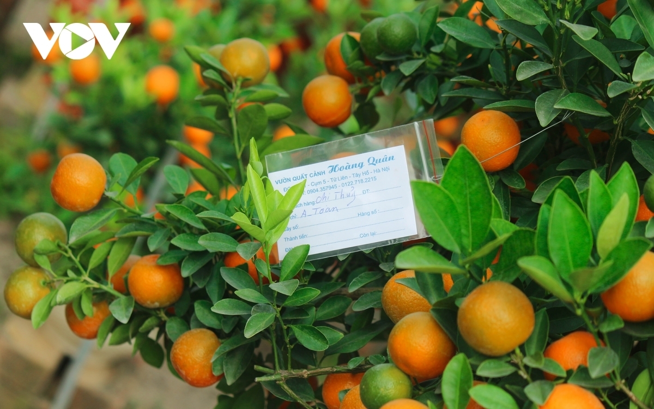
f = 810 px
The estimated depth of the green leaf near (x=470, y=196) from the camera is 41.1 cm.
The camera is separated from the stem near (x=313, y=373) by 48.6 cm.
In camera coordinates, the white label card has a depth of 51.8 cm.
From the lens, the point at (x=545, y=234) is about 40.9 cm away.
